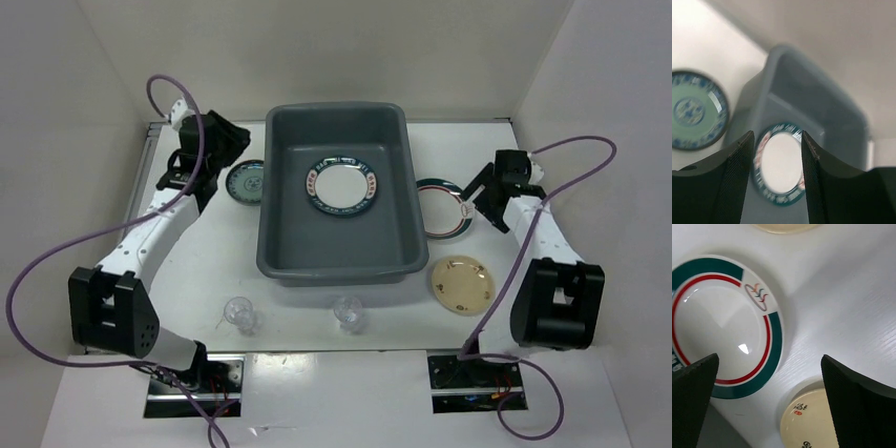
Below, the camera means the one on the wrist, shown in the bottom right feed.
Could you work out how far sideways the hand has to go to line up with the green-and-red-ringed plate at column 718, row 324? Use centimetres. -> Close to 7.7cm left.
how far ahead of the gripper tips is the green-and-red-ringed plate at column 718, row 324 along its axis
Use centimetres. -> That'd be 9.7cm.
